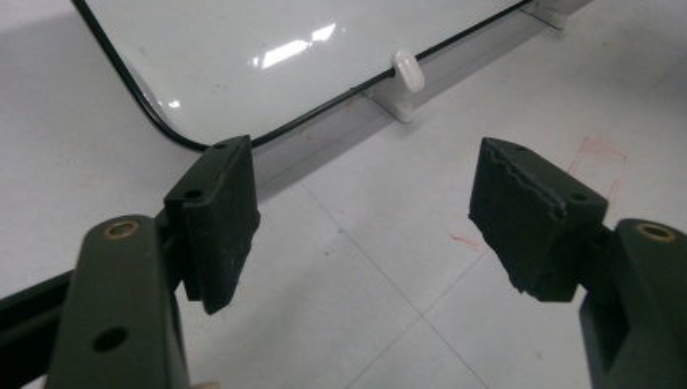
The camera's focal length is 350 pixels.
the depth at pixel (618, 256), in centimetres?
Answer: Around 6.8 centimetres
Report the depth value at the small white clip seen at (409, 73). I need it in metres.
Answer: Around 0.176 metres
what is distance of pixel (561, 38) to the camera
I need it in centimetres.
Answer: Around 26.3 centimetres
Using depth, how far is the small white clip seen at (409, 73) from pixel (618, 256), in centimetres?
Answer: Around 13.2 centimetres
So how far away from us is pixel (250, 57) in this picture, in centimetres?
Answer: Around 14.4 centimetres
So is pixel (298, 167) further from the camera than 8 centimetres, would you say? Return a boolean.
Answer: True
